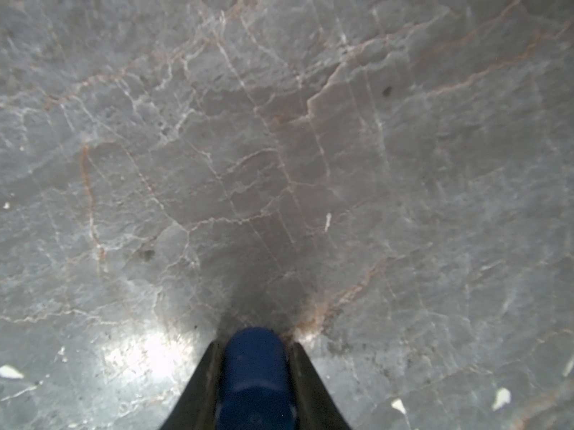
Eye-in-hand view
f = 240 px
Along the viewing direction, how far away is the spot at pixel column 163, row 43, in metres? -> 0.073 metres.
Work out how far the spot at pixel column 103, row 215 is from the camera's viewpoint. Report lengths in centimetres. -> 7.8 centimetres.
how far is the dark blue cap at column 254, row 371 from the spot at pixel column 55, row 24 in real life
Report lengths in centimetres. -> 12.0 centimetres.
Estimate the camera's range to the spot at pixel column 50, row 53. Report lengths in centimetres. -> 6.7 centimetres.
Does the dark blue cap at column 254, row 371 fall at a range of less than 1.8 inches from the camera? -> No.
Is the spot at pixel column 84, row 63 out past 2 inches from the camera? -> Yes.
